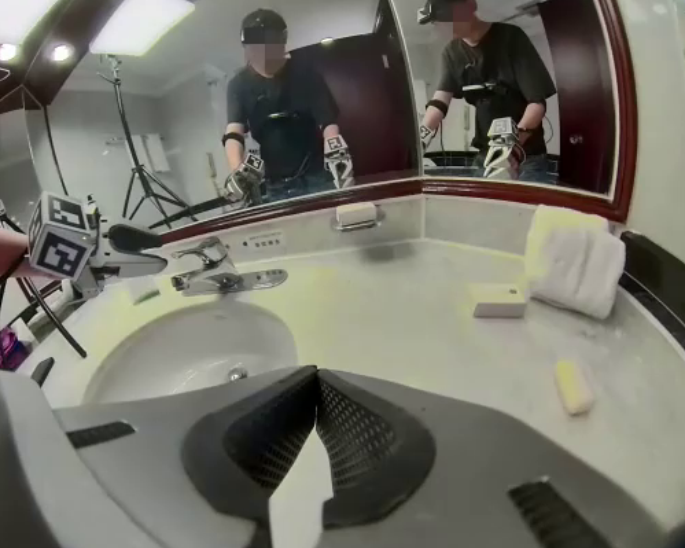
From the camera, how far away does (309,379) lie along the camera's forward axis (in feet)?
0.316

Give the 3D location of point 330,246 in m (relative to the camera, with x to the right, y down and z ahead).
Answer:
(-0.027, -0.062, 0.465)

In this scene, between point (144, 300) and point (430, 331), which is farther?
point (144, 300)

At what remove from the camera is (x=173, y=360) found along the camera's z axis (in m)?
0.378

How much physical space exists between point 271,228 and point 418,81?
7.429 feet

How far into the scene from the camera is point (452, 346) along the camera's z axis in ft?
0.734

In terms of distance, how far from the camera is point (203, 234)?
443 mm

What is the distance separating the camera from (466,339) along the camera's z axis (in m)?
0.227

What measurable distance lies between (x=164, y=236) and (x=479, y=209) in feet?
2.475

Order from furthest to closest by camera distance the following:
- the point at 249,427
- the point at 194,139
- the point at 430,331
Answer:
1. the point at 194,139
2. the point at 430,331
3. the point at 249,427

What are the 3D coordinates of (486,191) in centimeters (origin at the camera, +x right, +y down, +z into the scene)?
(25.7, -14.0, 31.6)

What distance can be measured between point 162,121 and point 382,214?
231.3cm

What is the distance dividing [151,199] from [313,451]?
1.173 meters

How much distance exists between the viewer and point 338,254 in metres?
0.456

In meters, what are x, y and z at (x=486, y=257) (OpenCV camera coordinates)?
(0.268, -0.028, 0.351)

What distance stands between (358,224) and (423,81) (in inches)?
89.47

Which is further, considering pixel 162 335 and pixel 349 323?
pixel 162 335

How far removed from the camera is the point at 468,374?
0.191 meters

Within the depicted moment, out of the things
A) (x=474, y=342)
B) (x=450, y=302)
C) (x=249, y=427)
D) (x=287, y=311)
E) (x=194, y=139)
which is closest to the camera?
(x=249, y=427)

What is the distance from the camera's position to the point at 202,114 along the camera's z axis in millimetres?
1289

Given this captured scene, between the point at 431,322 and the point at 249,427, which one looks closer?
the point at 249,427

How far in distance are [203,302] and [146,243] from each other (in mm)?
172

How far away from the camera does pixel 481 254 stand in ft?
1.188
